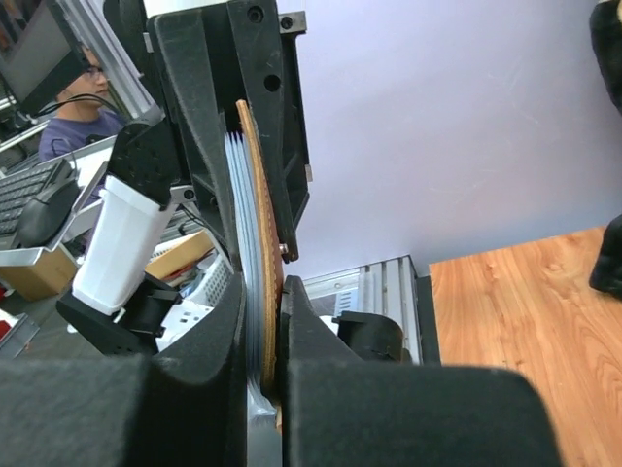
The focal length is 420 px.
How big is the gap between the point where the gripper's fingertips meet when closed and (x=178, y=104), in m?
0.096

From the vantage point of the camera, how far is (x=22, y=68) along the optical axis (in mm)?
574

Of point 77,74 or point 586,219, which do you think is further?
point 586,219

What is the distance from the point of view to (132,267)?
397 mm

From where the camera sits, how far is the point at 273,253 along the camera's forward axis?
0.418 ft

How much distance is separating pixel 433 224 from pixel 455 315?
0.551 feet

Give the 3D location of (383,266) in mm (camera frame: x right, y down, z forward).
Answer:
(126, 57, 744)

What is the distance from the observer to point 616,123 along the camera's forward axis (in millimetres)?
572

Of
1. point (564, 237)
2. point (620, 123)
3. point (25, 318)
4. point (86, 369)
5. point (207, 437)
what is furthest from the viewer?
point (25, 318)

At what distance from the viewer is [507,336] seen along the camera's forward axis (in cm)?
53.0

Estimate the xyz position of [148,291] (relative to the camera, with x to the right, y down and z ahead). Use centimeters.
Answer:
(-17.4, 6.2, 43.7)

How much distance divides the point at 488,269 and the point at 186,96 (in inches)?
22.40

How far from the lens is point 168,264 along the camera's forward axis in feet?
2.756

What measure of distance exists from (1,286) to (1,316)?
4.069 feet

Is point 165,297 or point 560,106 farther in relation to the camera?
point 560,106

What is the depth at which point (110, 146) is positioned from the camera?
1.801ft

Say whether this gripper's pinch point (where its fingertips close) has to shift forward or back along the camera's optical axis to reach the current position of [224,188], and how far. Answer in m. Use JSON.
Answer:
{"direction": "forward", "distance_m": 0.019}

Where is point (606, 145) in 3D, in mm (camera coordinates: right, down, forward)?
(405, -121, 590)

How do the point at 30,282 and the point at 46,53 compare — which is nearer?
the point at 46,53

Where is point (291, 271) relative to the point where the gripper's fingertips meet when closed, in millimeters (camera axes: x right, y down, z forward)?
(-25, 54, 648)

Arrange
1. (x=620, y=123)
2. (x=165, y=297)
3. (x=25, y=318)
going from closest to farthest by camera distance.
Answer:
(x=165, y=297)
(x=620, y=123)
(x=25, y=318)

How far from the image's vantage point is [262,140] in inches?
6.82

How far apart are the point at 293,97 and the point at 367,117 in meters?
0.445

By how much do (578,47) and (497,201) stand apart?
0.228m

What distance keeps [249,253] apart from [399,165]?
560 mm

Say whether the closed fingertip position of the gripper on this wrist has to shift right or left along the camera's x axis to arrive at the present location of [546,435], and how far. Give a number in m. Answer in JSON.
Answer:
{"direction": "right", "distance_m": 0.031}

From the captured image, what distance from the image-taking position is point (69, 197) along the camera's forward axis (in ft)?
1.619
